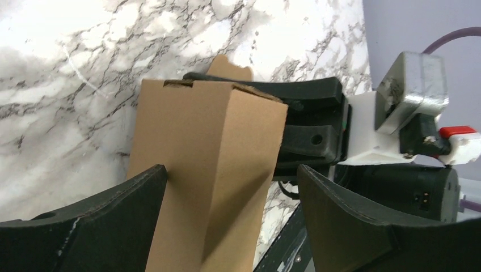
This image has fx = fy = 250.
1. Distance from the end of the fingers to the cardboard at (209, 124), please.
3.6 centimeters.
